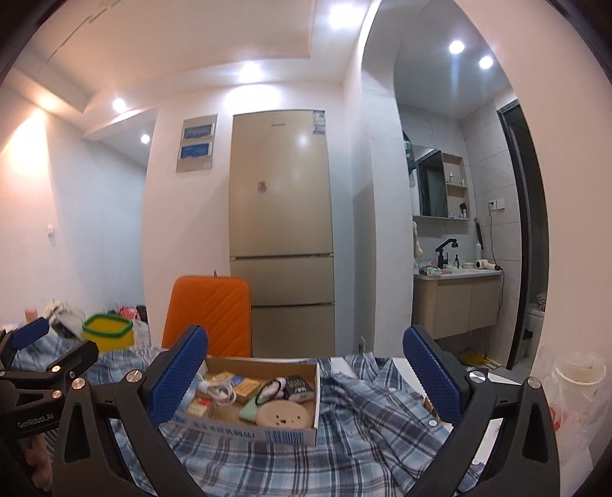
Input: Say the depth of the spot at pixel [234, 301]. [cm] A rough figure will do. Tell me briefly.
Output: About 71 cm from the camera.
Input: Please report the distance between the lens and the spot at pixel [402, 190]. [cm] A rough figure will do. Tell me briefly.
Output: About 123 cm from the camera.
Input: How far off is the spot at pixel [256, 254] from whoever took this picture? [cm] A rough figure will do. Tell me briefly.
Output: Around 112 cm.
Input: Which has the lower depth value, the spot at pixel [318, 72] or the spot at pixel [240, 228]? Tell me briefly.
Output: The spot at pixel [240, 228] is closer.
